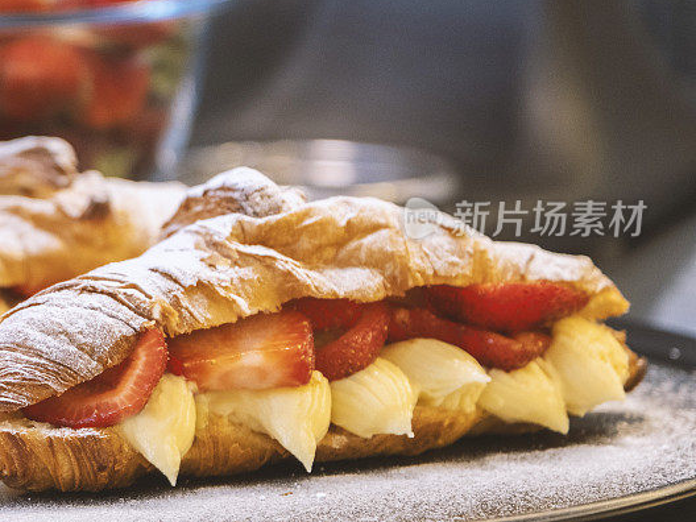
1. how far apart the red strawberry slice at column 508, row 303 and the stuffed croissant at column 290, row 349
2 inches
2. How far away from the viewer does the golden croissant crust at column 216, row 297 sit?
17 inches
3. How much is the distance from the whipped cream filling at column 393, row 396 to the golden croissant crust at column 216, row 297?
2 inches
